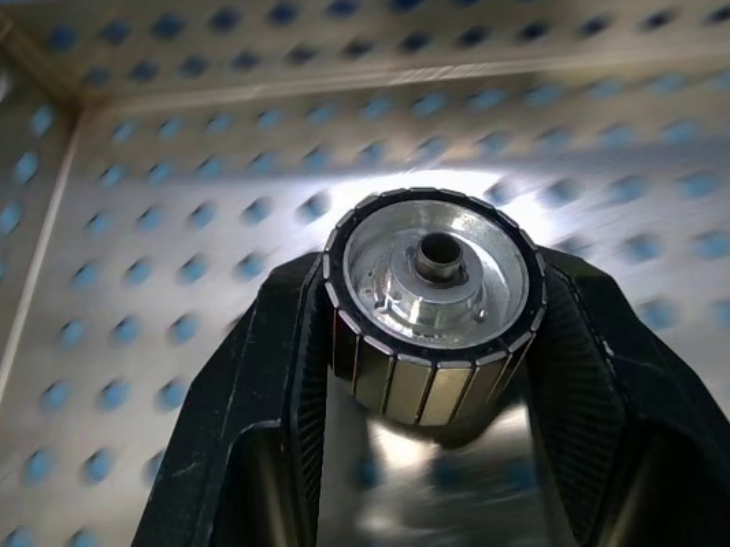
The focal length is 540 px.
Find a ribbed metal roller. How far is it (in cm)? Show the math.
Location: (436, 285)
Endpoints: (426, 189), (447, 422)
Span in pixels = sqrt((447 - 426)^2 + (422 - 189)^2) = 234 px
Physical span: about 3.8 cm
Depth = focal length * physical span / span in pixels = 540 * 3.8 / 234 = 8.8 cm
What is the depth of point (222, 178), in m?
0.137
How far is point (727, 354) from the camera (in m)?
0.104
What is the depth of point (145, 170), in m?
0.142
